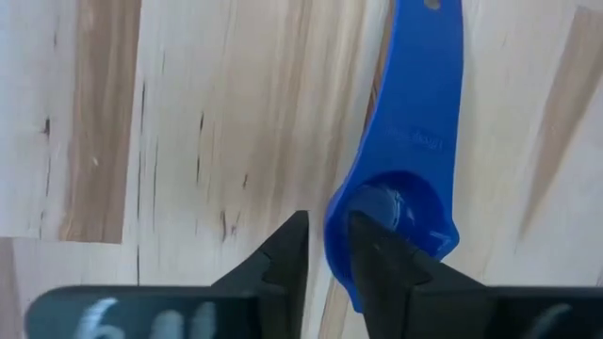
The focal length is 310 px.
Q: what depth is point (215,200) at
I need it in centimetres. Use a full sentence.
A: Point (215,200) is at a depth of 12.1 centimetres.
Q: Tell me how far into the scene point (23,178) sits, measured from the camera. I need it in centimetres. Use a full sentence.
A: Seen from the camera, point (23,178) lies at a depth of 10.3 centimetres.
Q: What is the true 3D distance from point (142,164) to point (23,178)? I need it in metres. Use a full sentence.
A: The straight-line distance between point (142,164) and point (23,178) is 0.038 metres.
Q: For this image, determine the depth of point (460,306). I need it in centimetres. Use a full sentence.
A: Point (460,306) lies at roughly 4.3 centimetres from the camera.
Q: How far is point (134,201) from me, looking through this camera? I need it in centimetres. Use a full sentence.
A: Point (134,201) appears at a camera distance of 11.3 centimetres.
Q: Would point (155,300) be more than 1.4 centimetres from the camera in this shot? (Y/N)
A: Y
